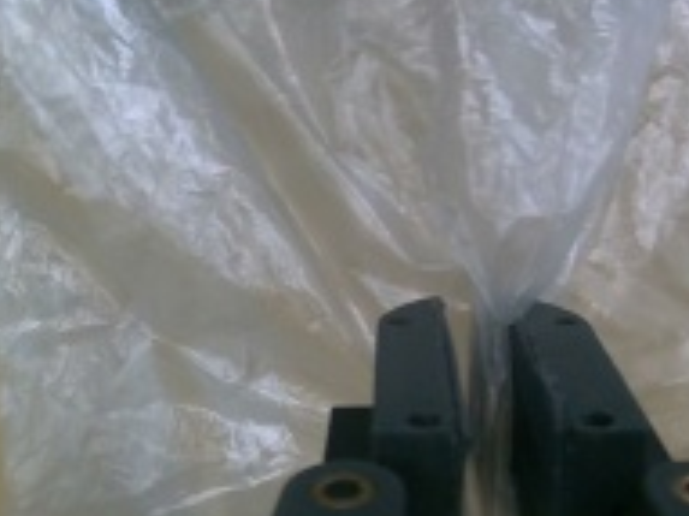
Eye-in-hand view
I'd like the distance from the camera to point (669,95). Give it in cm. 18.5
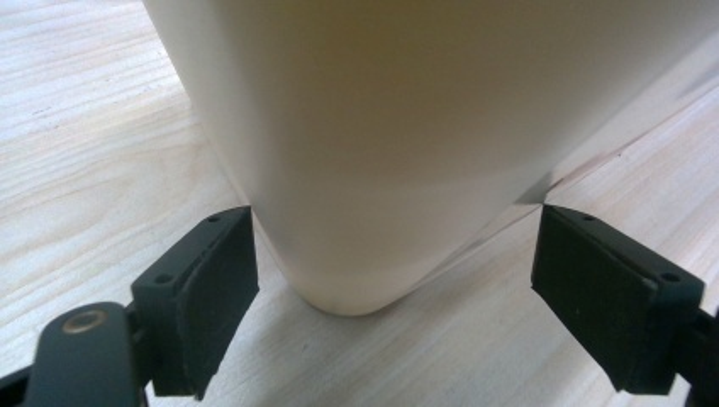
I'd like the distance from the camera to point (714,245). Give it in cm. 16.6
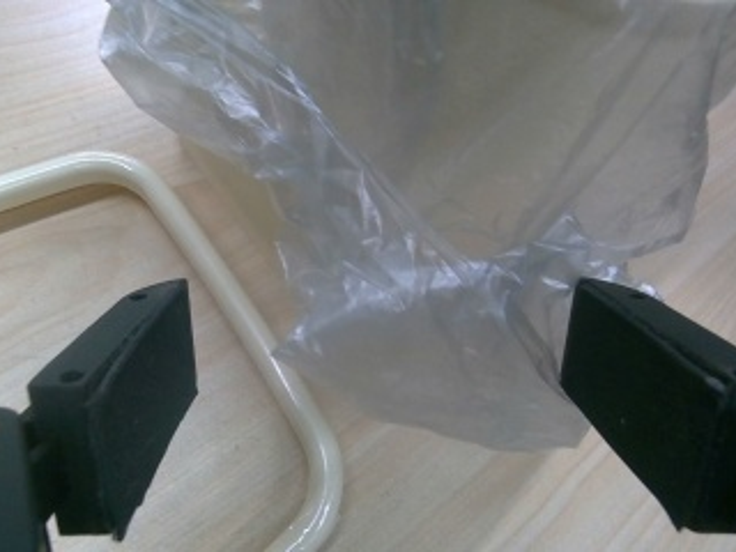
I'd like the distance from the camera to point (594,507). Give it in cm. 18.6
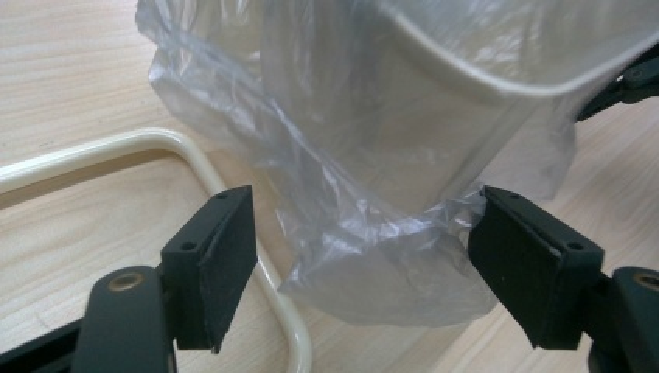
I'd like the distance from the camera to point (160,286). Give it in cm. 6.2
